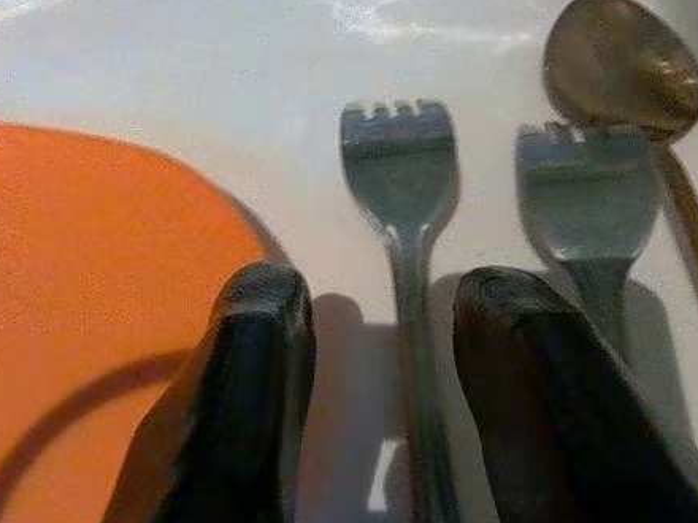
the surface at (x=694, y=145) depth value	0.155 meters
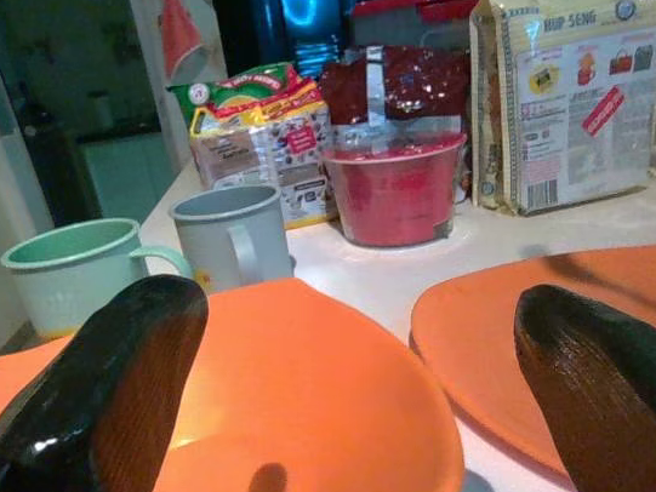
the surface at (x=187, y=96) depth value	0.562 meters
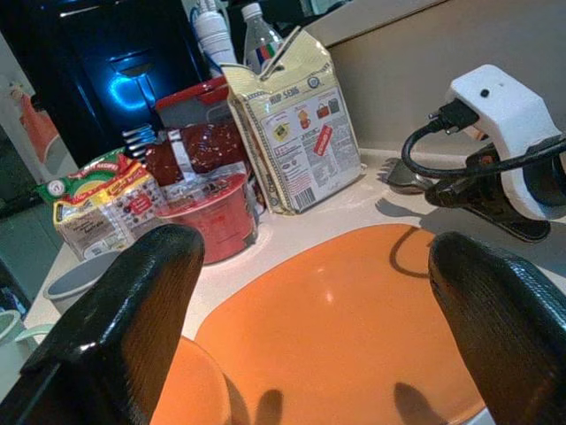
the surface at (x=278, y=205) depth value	0.539 meters
